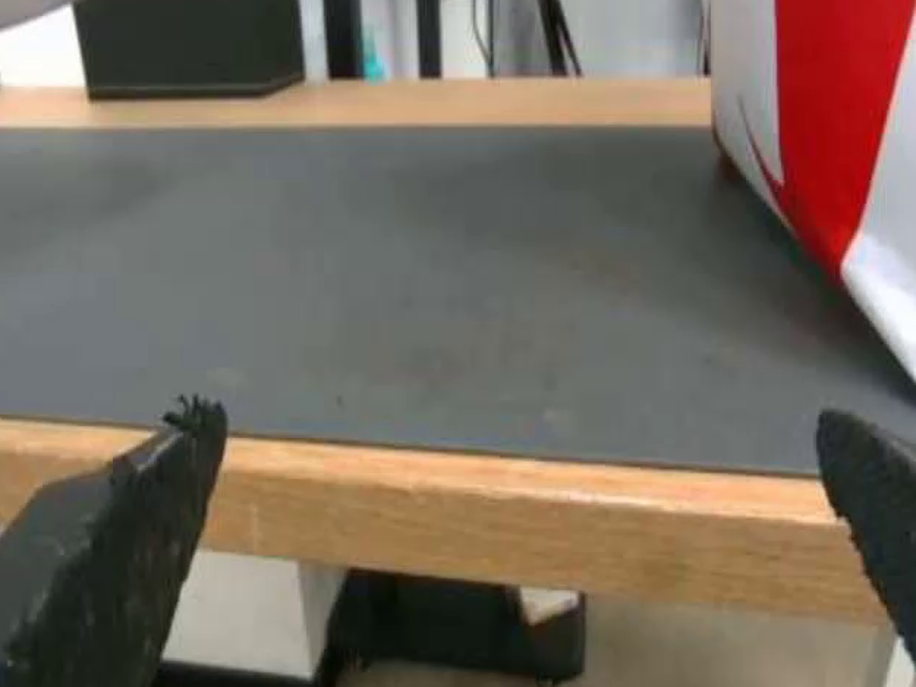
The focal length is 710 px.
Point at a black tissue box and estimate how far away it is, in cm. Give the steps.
Location: (169, 28)
Endpoints: (79, 38), (299, 26)
Size in pixels = sqrt((299 - 79)^2 + (38 - 26)^2) = 220 px
Actual size ≈ 22.7 cm
Depth = focal length * actual size / size in pixels = 710 * 22.7 / 220 = 73.3 cm
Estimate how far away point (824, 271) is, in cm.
29.8
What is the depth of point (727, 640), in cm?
127.2
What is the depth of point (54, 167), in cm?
51.5
